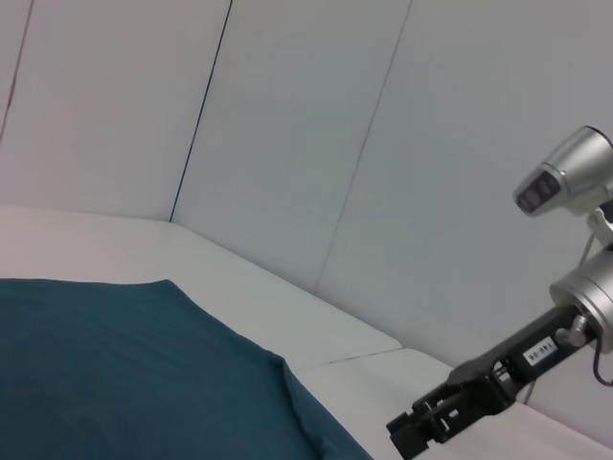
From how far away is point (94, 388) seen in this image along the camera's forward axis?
0.47 m

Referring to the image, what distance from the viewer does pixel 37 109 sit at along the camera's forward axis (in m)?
0.92

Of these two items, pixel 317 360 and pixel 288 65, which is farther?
pixel 288 65

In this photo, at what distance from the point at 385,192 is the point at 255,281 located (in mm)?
259

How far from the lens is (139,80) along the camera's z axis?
3.430ft

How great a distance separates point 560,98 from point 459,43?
0.18 meters

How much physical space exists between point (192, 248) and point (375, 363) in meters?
0.44

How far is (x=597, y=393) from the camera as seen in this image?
73.7 centimetres

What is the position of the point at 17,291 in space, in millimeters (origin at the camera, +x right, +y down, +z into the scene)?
(-292, 61, 610)

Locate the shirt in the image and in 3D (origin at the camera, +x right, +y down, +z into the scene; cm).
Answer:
[116,375], at (-15.7, 12.2, 50.4)

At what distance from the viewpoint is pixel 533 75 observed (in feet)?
2.70

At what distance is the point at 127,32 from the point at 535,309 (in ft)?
2.56

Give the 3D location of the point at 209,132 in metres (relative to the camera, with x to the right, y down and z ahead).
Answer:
(-0.181, -0.202, 1.168)

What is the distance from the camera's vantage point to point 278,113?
3.527 feet

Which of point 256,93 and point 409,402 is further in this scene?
point 256,93

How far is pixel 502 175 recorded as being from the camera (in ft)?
2.74

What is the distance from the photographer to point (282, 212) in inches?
41.61

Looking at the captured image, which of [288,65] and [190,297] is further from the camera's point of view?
[288,65]

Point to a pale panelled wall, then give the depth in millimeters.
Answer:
(288, 115), 1062 millimeters
